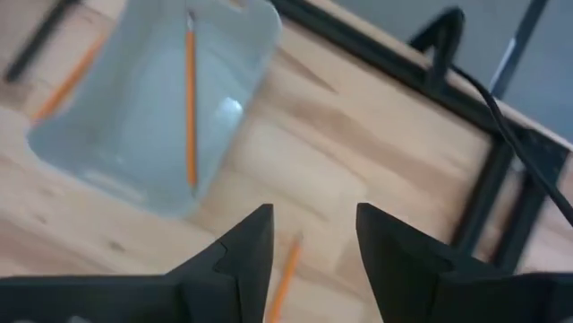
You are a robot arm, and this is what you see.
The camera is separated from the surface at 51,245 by 0.285 meters.
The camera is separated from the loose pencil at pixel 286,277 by 0.307 meters.
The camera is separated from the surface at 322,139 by 0.321 meters.
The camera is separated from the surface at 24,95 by 0.291 meters.
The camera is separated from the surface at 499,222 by 0.324 meters.
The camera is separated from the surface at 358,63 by 0.330 meters.
